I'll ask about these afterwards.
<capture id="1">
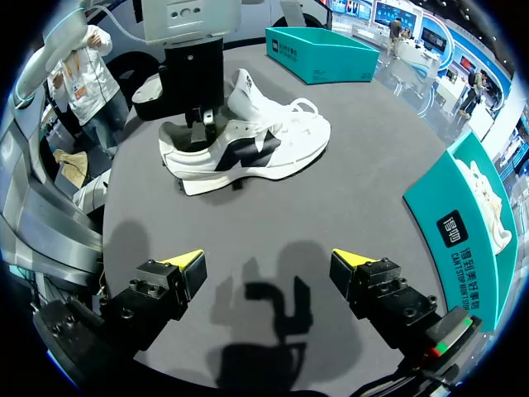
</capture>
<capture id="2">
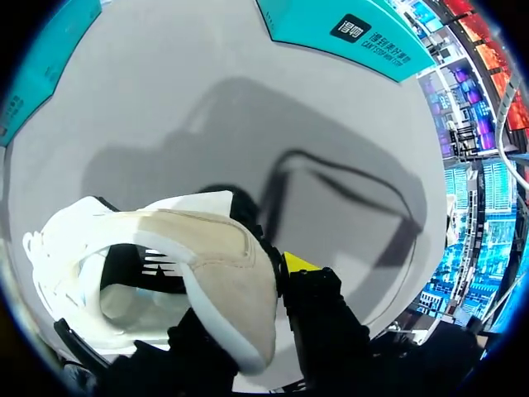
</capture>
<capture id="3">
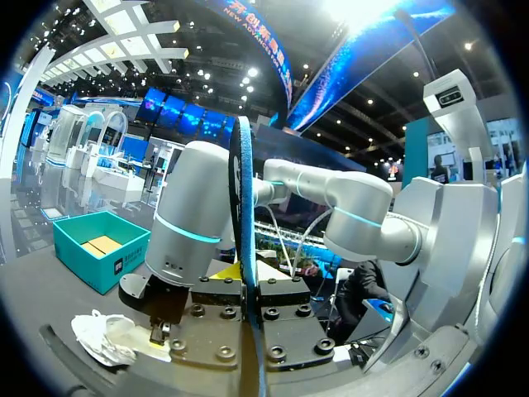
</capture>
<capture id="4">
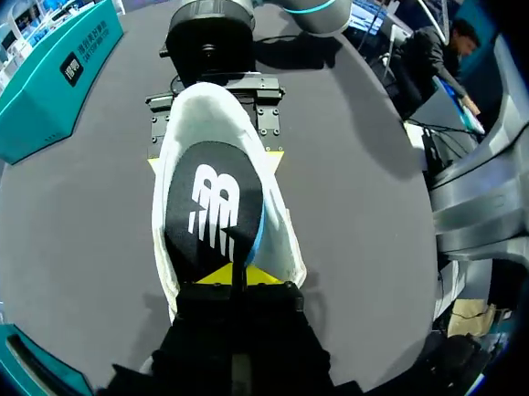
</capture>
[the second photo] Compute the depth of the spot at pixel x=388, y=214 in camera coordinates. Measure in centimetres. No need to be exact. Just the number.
24
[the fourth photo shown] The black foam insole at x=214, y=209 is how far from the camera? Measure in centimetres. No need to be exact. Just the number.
11
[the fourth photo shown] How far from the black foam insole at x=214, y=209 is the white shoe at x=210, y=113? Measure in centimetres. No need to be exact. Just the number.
6
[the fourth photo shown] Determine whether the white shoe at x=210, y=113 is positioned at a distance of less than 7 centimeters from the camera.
no
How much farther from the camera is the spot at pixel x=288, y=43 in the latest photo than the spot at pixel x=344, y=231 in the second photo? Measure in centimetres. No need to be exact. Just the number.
9
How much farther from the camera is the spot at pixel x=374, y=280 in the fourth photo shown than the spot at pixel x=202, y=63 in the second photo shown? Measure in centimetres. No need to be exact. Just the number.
4
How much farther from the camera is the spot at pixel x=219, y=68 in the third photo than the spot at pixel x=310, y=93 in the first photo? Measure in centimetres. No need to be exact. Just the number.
380
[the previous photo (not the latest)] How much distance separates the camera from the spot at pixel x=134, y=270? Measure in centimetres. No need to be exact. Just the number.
54
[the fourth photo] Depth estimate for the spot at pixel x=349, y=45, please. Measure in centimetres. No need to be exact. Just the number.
34
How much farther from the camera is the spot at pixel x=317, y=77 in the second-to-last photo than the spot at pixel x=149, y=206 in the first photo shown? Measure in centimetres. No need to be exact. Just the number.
338
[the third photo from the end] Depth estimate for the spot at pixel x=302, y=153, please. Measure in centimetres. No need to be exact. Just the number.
20
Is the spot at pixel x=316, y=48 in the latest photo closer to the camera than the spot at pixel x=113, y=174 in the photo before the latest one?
yes
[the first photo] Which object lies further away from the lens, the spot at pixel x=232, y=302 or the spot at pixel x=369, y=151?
spot at pixel x=369, y=151
